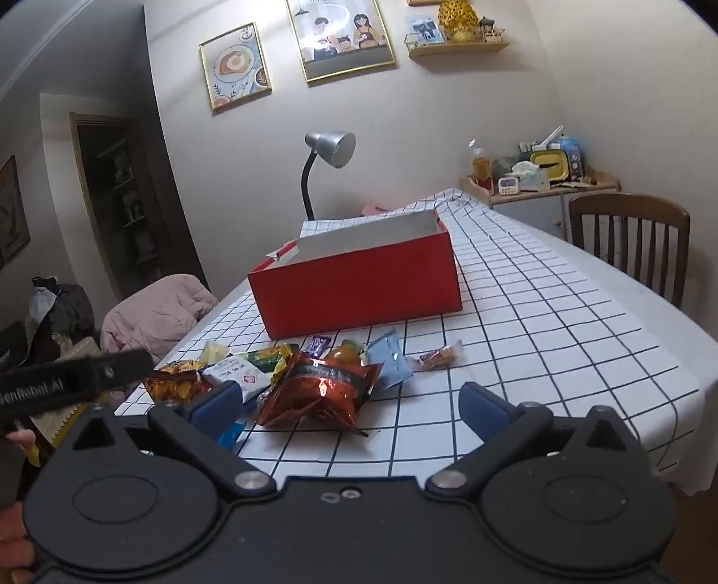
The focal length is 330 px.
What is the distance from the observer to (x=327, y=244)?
2.070 feet

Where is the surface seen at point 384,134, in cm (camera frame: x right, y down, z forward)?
(13.0, -71.0, 126.2)

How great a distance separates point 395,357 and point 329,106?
4.213ft

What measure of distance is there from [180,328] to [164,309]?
143mm

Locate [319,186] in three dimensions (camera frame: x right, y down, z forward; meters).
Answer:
(-0.142, -0.507, 1.366)

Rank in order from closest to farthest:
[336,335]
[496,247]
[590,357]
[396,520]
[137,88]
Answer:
[396,520], [590,357], [336,335], [496,247], [137,88]

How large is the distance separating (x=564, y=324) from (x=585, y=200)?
0.816m

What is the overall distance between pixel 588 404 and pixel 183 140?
170.2cm

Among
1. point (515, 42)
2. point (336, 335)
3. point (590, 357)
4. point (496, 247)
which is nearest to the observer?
point (590, 357)

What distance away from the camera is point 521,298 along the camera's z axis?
1.343ft

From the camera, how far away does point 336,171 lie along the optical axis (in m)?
1.338

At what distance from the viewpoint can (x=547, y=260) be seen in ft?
1.640

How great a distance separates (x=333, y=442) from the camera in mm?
263

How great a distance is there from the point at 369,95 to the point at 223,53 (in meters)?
0.717

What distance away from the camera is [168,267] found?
2798 millimetres

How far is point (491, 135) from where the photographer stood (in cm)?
121.8

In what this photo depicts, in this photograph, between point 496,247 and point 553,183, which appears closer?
point 496,247

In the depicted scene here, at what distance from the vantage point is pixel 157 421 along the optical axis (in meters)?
0.073

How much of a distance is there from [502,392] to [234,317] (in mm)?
533

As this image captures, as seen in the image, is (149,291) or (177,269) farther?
(177,269)

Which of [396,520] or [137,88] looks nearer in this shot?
[396,520]

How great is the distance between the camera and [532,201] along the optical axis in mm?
999

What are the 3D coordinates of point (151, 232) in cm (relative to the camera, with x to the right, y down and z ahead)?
(-207.8, -75.0, 294.3)
